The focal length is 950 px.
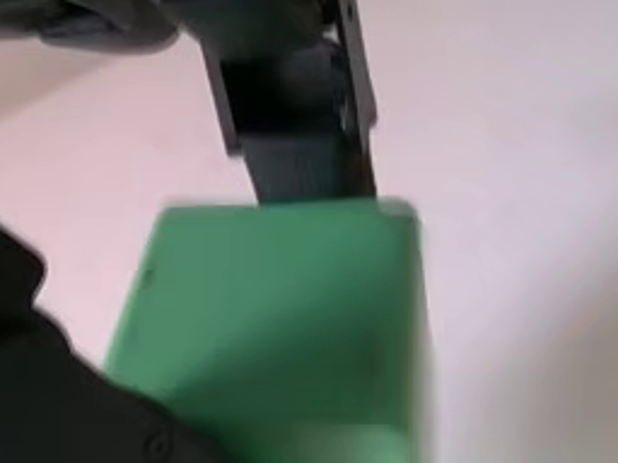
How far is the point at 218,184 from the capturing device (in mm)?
354

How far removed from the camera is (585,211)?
0.956ft

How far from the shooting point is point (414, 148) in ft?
1.12

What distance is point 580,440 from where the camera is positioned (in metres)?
0.23

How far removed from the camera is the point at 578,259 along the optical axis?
0.28 m

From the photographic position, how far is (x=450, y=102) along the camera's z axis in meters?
0.36
